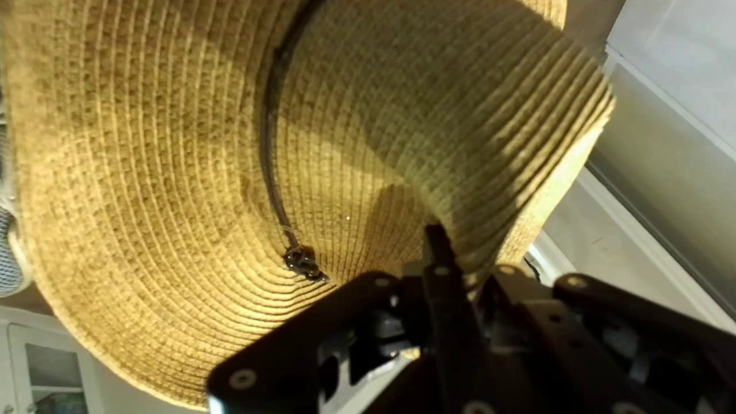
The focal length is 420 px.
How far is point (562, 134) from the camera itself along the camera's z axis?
0.436 ft

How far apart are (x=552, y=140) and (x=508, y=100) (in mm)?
19

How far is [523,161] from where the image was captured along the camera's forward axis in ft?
0.43

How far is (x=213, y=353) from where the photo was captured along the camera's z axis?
208 mm

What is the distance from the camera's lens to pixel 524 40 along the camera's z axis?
0.13m

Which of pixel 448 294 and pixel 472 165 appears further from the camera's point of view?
pixel 472 165

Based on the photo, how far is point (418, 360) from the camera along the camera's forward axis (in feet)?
0.31

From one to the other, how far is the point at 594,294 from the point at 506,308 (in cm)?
2.5

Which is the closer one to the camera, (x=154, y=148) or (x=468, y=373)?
(x=468, y=373)

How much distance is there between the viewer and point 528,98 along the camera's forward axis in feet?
0.43

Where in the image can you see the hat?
(173, 173)

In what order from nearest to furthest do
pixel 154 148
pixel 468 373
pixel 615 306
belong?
pixel 468 373 → pixel 615 306 → pixel 154 148

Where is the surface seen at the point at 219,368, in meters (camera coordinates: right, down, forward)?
(-0.031, 0.033, 0.088)

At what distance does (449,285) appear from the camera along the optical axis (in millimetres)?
118

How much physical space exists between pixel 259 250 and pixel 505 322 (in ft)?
0.45

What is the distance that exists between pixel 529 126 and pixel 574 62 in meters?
0.03

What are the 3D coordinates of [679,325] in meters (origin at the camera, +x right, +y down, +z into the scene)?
(0.074, 0.028, 0.101)

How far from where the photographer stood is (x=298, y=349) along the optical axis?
9.3 centimetres
